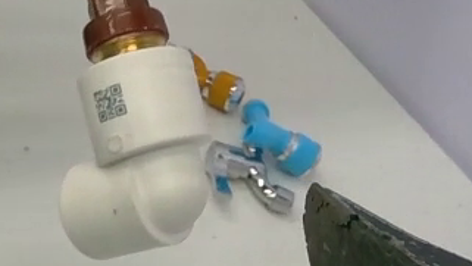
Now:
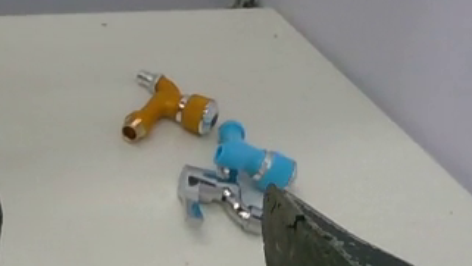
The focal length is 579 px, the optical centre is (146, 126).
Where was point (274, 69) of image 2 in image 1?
[294, 52]
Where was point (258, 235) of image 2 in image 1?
[284, 217]
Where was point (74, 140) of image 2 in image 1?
hidden
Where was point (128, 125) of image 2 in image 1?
hidden
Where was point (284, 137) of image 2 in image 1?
[305, 120]
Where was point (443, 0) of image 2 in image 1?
out of view
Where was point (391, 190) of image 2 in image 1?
[405, 179]
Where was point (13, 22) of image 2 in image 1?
out of view
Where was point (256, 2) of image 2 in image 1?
out of view
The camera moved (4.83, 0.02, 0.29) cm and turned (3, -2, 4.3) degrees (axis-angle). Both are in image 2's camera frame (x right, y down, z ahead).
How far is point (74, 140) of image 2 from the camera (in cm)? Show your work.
Match in image 1: hidden, so can't triangulate
Depth ≈ 56.3 cm
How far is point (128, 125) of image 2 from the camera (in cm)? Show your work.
Match in image 1: hidden, so can't triangulate
Depth ≈ 56.5 cm
